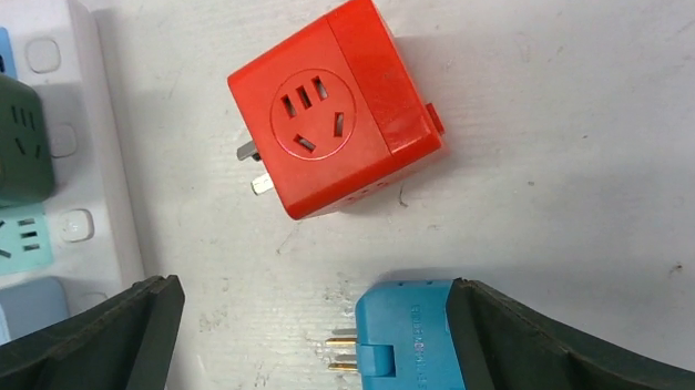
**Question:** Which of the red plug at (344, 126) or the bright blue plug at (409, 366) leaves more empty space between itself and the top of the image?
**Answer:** the bright blue plug

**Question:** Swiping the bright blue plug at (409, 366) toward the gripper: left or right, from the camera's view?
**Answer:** left

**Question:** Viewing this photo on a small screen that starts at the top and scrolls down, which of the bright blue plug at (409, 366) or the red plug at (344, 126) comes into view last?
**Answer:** the bright blue plug

